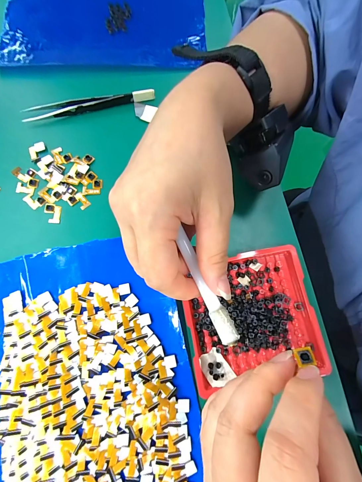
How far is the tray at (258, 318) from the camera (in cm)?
19.1
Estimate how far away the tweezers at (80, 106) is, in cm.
23.4
